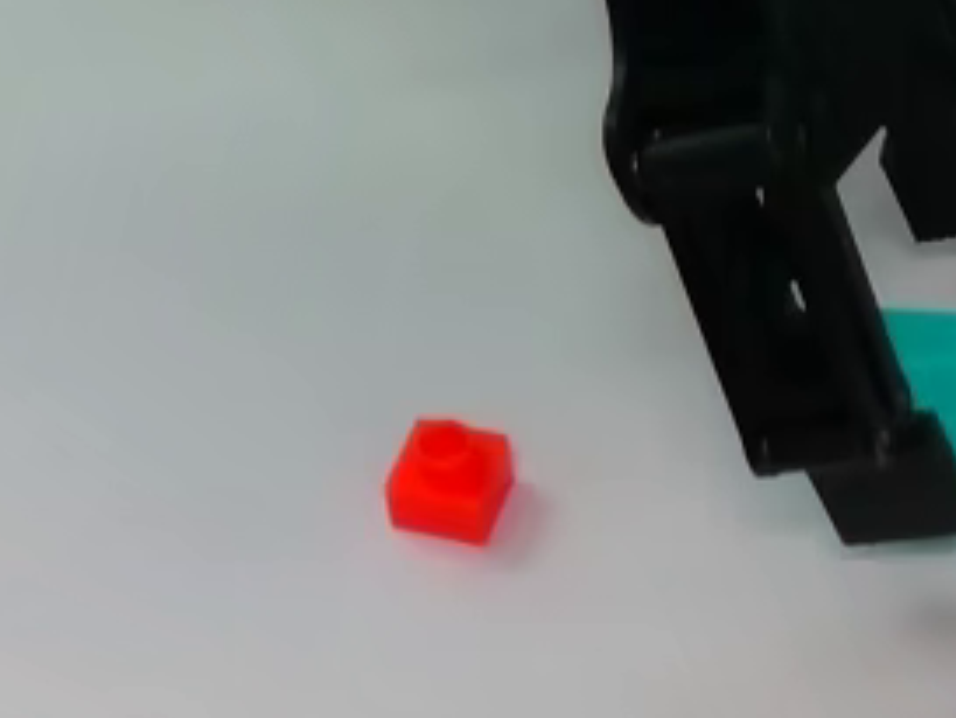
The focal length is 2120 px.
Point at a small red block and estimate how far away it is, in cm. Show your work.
Pixel: (449, 492)
Edge pixels: (395, 467), (506, 497)
Apparent span = √((506 − 395)² + (497 − 467)²) = 115 px
Physical span ≈ 1.8 cm
Depth = focal length × physical span ÷ apparent span = 2120 × 1.8 ÷ 115 = 33.2 cm
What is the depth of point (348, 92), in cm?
43.0
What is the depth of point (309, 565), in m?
0.330
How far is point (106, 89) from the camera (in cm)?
44.7
